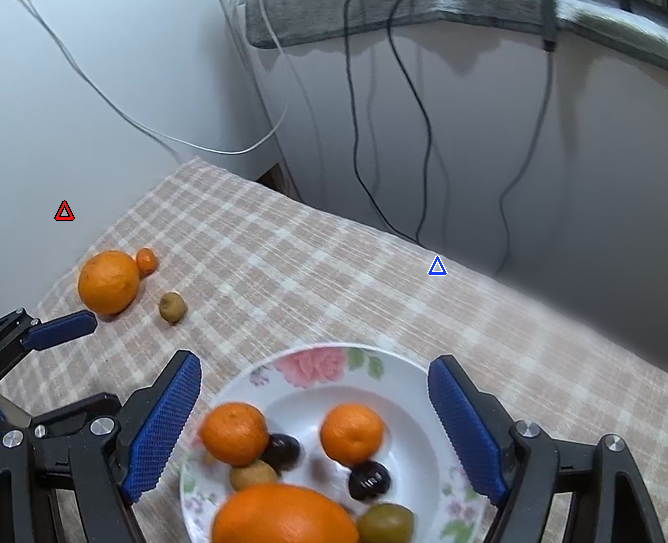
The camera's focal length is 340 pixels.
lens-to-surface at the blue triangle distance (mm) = 278
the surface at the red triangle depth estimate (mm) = 358
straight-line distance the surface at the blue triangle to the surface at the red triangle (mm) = 468
